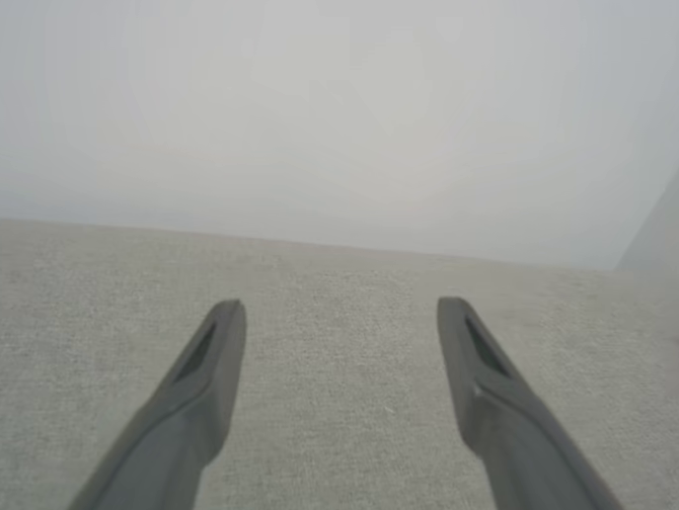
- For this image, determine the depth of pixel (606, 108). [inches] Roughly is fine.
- 23in
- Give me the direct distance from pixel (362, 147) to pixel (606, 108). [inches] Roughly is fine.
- 13in
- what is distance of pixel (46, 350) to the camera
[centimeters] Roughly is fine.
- 23cm
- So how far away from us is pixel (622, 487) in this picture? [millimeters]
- 227mm
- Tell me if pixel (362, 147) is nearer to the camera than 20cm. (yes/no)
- No
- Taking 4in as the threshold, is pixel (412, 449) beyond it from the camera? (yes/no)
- Yes
